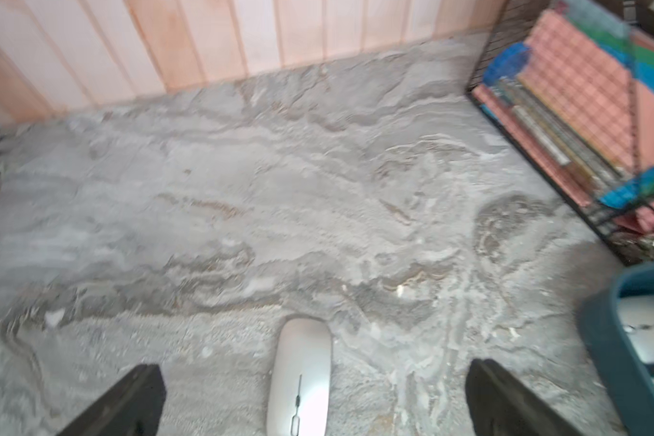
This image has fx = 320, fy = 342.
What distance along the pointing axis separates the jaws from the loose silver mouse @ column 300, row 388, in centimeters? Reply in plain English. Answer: The approach depth from the fingertips to the loose silver mouse @ column 300, row 388 is about 12.6 centimeters.
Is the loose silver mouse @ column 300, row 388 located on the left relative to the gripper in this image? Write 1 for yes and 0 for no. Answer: 1
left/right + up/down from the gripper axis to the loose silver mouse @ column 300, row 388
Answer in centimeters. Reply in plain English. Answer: Aligning the claw with the loose silver mouse @ column 300, row 388 in the tool frame takes 1.3 centimeters left and 20.0 centimeters down.
